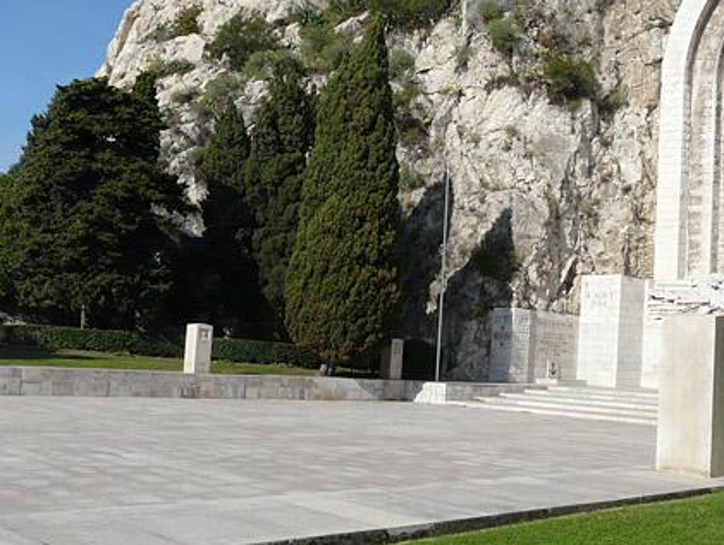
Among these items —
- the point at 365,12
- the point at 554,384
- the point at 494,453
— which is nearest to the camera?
the point at 494,453

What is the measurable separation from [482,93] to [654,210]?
6.39 m

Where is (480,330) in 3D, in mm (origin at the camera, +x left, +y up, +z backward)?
(-3202, -1576, -25203)

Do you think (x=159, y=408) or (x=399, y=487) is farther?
(x=159, y=408)

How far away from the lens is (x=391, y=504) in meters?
6.16

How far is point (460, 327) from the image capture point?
25623 mm

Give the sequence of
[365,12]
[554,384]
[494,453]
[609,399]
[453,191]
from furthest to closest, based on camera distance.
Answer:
[365,12] > [453,191] > [554,384] > [609,399] > [494,453]

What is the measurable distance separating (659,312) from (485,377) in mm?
4797

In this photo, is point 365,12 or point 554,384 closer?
point 554,384

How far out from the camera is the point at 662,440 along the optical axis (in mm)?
8243

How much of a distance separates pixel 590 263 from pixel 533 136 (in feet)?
13.6

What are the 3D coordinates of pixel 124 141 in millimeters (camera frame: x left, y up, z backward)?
(6369, 3537, -25925)

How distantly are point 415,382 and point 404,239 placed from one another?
6.75m

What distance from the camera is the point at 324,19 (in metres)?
35.0

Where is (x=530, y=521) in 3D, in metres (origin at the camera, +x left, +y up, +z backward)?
(-1.06, -1.57, -5.89)

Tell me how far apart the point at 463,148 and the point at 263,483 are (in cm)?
2216

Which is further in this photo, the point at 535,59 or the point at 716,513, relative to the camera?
the point at 535,59

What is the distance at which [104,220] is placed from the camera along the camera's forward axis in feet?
80.1

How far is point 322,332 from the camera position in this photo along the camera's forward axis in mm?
21619

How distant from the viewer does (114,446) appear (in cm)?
956

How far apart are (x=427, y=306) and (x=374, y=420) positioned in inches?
474

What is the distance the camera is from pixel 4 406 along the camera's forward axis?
14.1 metres

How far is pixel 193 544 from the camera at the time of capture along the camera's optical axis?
15.7 feet
